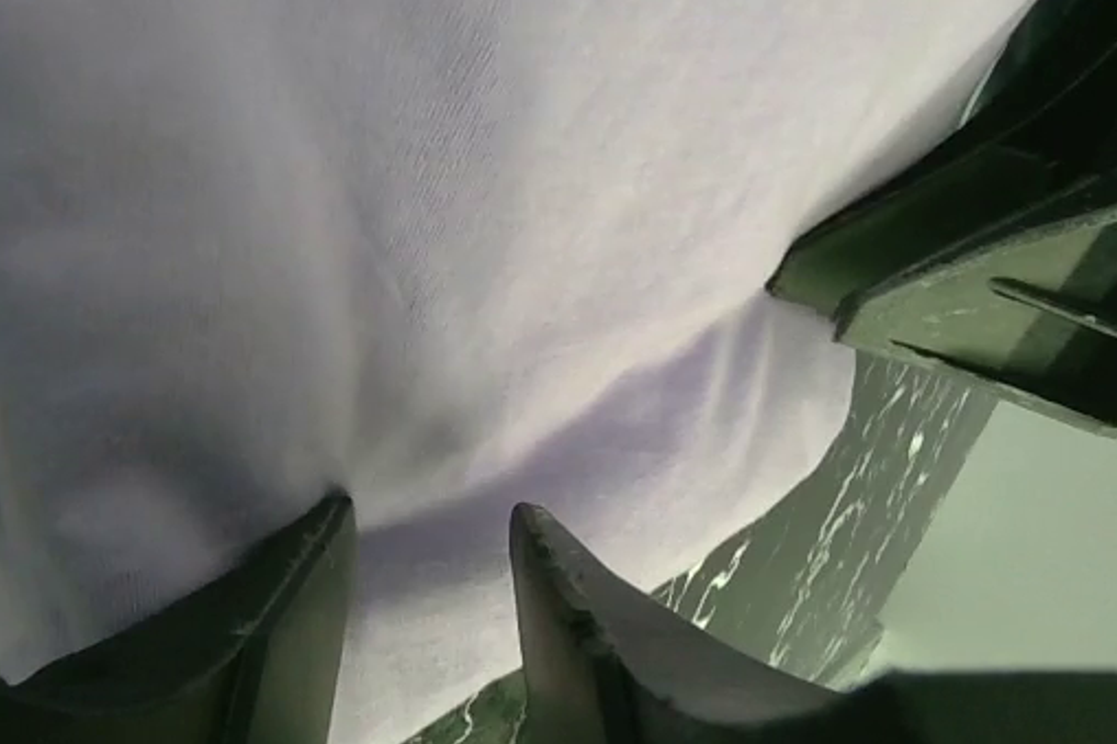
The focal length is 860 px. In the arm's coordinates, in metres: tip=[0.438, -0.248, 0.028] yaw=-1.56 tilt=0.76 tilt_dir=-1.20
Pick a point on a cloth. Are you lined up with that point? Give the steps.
Cloth: at (227, 198)
Where the gripper would land if it went straight down: (375, 483)
Error right in the picture ≈ -0.022 m
Error up in the picture ≈ 0.060 m
Picture right, in the arm's axes = (cos(yaw), sin(yaw)) = (cos(-1.56), sin(-1.56)) = (0.011, -1.000)
Picture up, in the arm's axes = (-sin(yaw), cos(yaw)) = (1.000, 0.011)
Move = error right × picture right + error up × picture up = -0.022 × (0.011, -1.000) + 0.060 × (1.000, 0.011) = (0.060, 0.023) m
New position = tip + move = (0.438, -0.248) + (0.060, 0.023) = (0.498, -0.225) m
Distance to move = √(0.060² + 0.023²) = 0.064 m
Lined up (within 0.02 m)? 0.064 ≥ 0.02, so no
